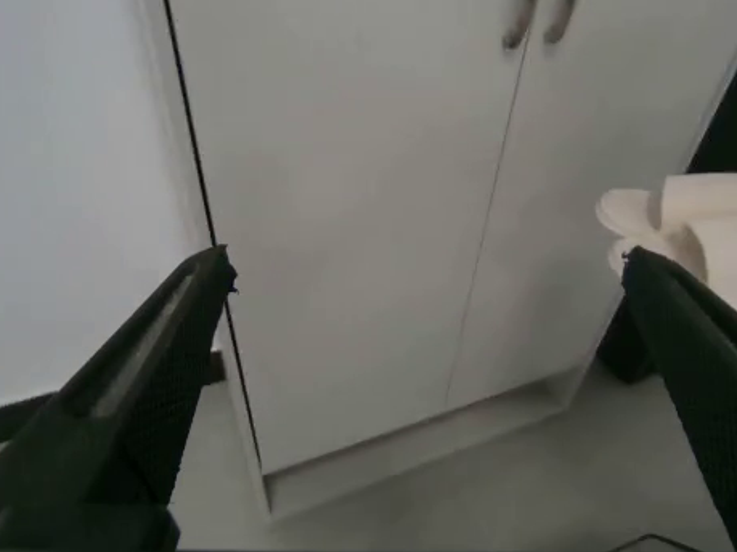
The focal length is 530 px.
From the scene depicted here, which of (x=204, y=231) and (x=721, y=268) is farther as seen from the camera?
(x=204, y=231)

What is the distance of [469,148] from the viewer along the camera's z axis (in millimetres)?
378

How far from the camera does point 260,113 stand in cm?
29.5

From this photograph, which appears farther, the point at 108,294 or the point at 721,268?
the point at 108,294

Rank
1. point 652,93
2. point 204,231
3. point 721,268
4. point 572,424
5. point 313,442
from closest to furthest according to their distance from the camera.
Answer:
1. point 721,268
2. point 204,231
3. point 652,93
4. point 313,442
5. point 572,424

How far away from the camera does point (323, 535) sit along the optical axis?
0.646 m

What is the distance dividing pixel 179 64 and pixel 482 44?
18.2cm

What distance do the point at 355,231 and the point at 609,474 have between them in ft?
1.895

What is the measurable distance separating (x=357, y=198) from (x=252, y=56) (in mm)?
118

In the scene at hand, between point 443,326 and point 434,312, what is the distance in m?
0.030

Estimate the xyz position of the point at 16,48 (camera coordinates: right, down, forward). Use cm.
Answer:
(-29.1, -18.8, 44.5)

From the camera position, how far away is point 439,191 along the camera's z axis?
39.1cm

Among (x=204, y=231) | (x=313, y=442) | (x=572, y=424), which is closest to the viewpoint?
(x=204, y=231)

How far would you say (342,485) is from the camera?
0.675 m

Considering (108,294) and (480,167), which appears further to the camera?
(108,294)

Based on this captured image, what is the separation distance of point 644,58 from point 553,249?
176 mm

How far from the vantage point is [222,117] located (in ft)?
0.942

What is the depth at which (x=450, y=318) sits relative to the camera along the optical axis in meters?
0.503

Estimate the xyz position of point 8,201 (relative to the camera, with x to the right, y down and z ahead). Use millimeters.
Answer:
(-340, -71, 508)

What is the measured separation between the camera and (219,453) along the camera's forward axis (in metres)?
0.705

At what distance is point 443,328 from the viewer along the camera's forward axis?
1.674 ft

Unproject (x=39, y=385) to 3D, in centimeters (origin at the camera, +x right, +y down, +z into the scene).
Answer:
(-39.8, 13.3, 64.6)

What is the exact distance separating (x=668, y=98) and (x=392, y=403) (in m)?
0.384
